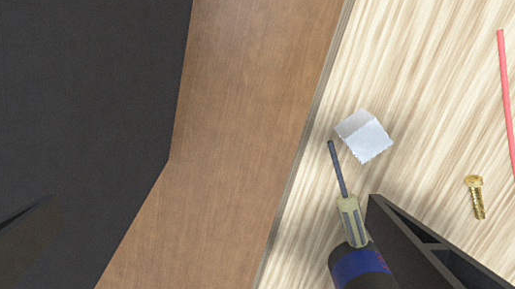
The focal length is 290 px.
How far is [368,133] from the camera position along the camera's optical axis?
0.22m

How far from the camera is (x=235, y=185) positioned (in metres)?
1.30

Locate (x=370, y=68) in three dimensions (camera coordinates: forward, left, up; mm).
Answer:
(225, -86, 59)

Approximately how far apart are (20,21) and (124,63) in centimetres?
26.6

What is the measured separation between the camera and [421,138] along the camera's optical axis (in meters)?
0.25

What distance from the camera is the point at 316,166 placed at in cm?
25.5

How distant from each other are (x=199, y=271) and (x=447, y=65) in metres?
1.51

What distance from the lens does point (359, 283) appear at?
0.24 m

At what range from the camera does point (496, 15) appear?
0.21 meters

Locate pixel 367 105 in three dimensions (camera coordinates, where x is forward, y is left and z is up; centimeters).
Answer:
(23.6, -8.8, 3.2)

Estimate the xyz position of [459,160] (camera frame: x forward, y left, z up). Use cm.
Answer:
(25.8, -17.3, -1.3)

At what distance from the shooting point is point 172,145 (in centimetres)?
121.3

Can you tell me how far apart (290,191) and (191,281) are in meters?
1.45

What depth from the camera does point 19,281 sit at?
34.0 centimetres

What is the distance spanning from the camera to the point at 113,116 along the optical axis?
0.52 m

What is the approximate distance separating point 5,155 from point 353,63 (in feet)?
1.08
